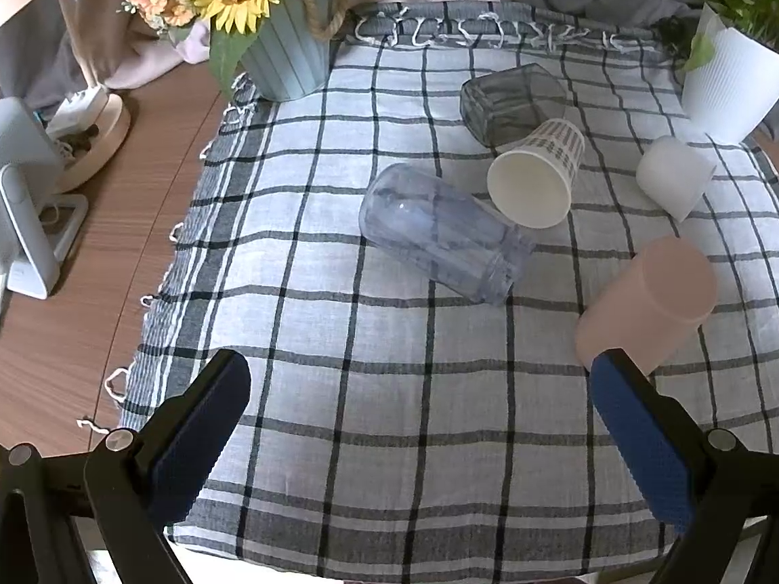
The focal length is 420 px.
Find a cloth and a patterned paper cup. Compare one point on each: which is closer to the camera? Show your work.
Cloth: at (423, 436), depth ≈ 26.2 cm
Patterned paper cup: at (532, 179), depth ≈ 32.3 cm
Comparison: 26.2 < 32.3
Answer: cloth
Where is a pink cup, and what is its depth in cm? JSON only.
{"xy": [663, 295], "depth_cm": 20.3}
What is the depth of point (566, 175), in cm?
31.3
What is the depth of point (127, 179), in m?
0.419
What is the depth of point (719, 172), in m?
0.395
